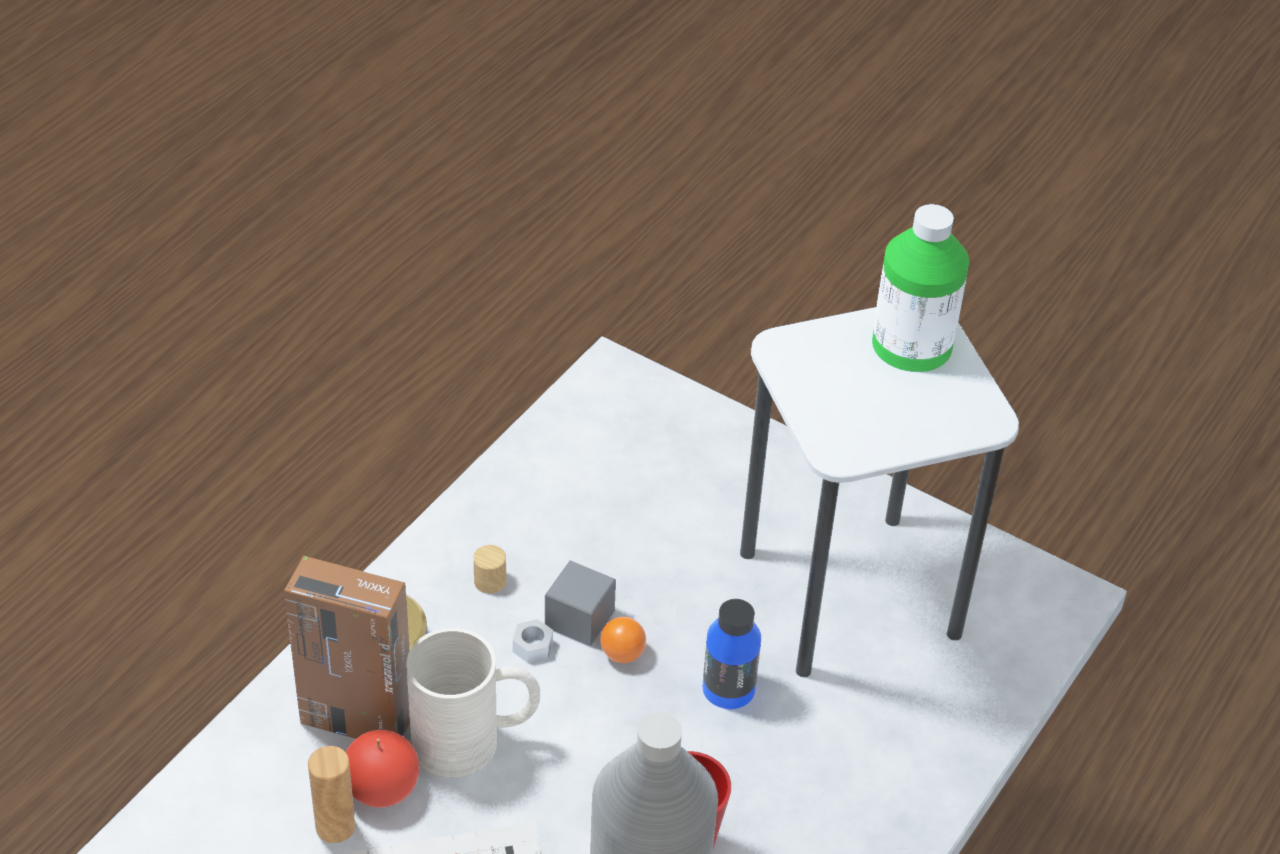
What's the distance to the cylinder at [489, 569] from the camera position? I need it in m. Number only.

1.92

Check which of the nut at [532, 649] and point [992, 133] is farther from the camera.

point [992, 133]

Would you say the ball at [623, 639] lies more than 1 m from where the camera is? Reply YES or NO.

YES.

